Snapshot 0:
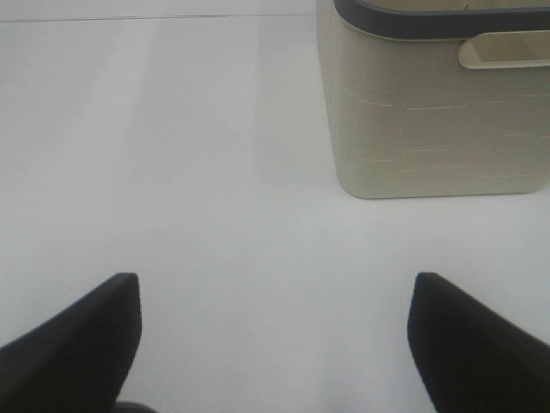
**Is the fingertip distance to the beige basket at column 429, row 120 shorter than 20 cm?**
no

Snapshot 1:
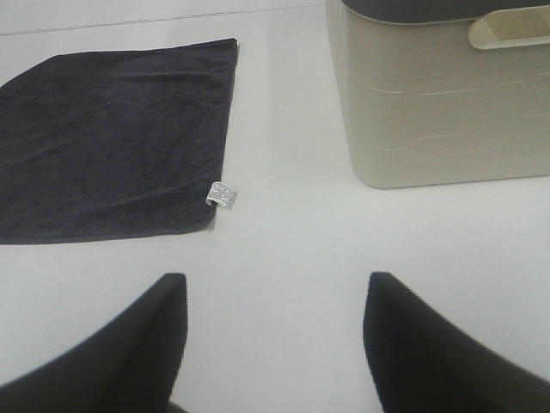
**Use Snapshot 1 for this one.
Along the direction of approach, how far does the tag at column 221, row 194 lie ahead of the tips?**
34.3 cm forward.

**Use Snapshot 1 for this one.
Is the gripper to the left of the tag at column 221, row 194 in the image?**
no

